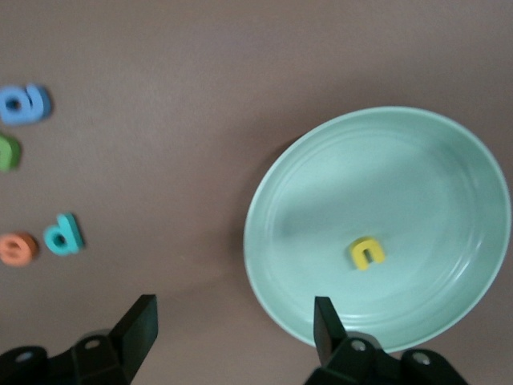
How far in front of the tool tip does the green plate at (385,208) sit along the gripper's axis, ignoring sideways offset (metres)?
0.086 metres

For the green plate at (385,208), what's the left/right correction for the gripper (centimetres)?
right: 11.2 centimetres

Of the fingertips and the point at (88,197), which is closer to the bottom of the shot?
the fingertips

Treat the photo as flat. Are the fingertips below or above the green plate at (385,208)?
below

